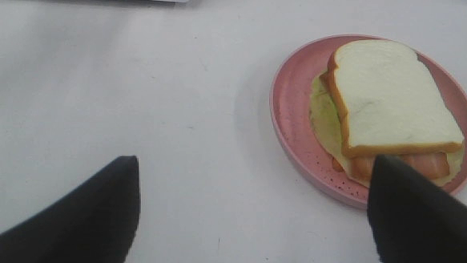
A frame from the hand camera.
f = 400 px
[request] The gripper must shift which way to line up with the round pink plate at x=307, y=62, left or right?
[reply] right
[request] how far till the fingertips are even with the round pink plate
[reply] 33.3 centimetres
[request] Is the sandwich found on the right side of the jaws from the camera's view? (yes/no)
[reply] yes
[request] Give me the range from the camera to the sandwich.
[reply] 38.6 centimetres
